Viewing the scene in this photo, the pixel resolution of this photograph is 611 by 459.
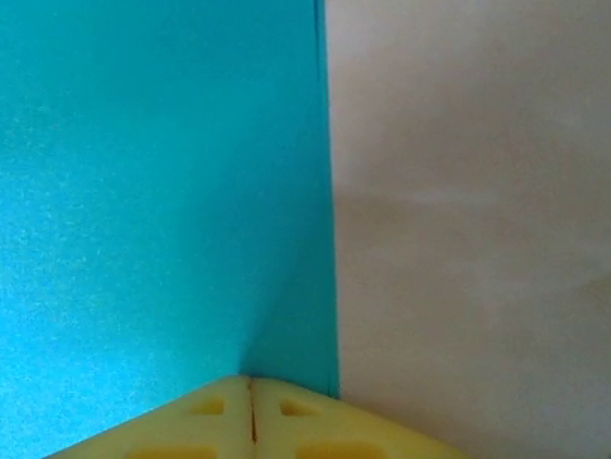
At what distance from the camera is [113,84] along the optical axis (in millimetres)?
75

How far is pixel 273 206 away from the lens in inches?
2.96

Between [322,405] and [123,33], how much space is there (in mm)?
55

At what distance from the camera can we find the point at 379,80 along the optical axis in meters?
0.064

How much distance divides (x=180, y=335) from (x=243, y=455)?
2.7 cm

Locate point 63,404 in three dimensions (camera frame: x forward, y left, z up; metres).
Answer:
(0.109, 0.046, -0.033)

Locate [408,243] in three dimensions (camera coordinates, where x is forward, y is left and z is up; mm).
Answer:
(71, -12, -2)

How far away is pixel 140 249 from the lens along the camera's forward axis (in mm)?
86

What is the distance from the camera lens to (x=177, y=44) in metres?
0.069

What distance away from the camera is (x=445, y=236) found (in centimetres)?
6.8

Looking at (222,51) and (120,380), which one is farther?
(120,380)

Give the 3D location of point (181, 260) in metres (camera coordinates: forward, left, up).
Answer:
(0.084, 0.018, -0.004)

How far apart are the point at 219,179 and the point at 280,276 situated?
15 millimetres

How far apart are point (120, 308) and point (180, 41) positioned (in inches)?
1.78

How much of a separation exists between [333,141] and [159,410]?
4.2 cm

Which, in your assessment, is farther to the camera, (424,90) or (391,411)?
(391,411)

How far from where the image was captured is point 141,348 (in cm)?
9.5

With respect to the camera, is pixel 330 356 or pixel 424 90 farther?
pixel 330 356

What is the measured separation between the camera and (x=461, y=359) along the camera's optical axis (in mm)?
74

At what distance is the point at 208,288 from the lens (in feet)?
0.278

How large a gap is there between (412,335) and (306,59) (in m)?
0.036
